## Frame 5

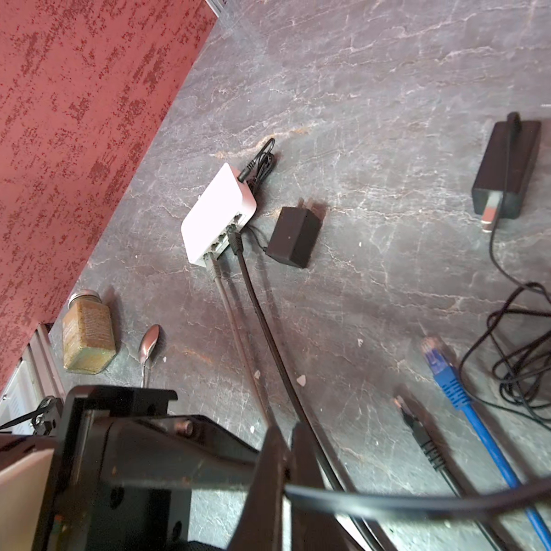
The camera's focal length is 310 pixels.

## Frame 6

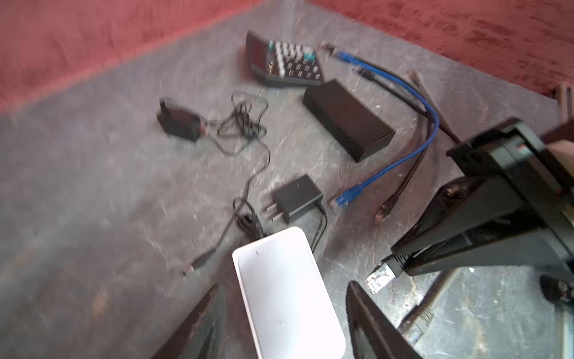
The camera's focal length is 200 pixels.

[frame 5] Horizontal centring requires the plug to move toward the left.
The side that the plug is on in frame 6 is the left.
